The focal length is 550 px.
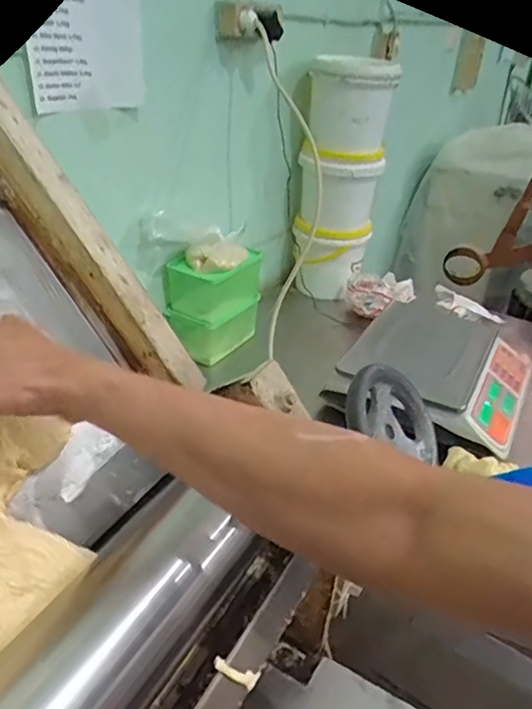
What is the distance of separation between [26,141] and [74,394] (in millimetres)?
340

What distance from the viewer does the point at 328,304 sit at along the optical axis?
55.64 inches

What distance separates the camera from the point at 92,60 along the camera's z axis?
82.3 cm

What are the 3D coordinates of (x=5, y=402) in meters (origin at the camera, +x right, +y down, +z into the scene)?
(-0.180, 0.033, 0.381)

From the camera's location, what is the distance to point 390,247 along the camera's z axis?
2171 millimetres

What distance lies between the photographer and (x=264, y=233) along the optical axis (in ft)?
4.452

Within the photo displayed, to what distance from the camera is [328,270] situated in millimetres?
1384

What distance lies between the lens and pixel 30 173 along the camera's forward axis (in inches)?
22.41

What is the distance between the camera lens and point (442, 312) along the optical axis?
1224 millimetres

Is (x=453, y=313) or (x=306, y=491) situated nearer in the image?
(x=306, y=491)

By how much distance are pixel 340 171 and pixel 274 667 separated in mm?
1018

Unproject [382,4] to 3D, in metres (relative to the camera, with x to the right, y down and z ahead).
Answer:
(0.298, -0.897, 1.412)

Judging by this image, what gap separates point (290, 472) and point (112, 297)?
1.051 feet

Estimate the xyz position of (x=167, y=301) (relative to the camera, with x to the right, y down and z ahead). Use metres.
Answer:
(-0.200, -0.108, 1.116)

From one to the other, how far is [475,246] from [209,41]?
1.440m

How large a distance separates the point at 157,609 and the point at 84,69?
0.756 m

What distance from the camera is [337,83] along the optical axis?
3.817 feet

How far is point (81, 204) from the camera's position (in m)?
0.591

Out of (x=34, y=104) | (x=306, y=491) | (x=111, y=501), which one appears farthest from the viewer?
(x=34, y=104)

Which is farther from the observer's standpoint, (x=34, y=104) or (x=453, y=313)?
(x=453, y=313)

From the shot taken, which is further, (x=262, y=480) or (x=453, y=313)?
(x=453, y=313)

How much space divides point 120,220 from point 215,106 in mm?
301

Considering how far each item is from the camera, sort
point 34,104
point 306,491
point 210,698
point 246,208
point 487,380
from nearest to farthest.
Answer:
point 306,491, point 210,698, point 34,104, point 487,380, point 246,208
